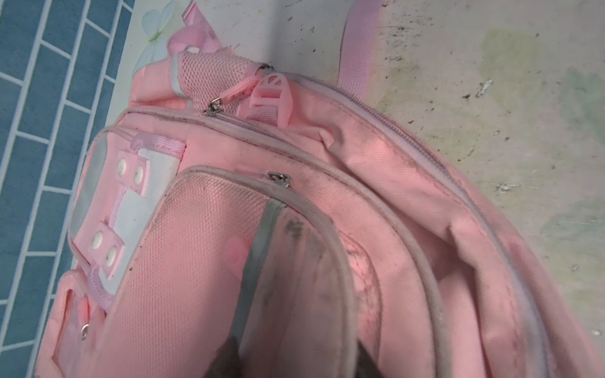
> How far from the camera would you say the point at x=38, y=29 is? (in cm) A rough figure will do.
34 cm
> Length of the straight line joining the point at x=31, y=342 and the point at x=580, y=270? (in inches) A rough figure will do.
23 in
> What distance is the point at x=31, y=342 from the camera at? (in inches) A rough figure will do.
14 in
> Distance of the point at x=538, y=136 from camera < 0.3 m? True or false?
True
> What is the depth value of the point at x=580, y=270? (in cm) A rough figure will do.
13 cm
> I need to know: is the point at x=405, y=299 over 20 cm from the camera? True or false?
False
